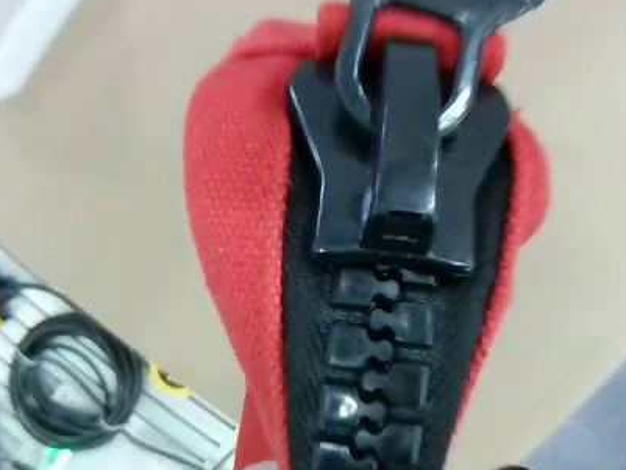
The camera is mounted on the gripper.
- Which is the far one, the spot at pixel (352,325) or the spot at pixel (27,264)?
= spot at pixel (27,264)
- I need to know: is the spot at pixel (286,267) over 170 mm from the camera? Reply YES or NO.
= NO
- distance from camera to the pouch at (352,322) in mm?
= 69
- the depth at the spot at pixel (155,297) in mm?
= 409
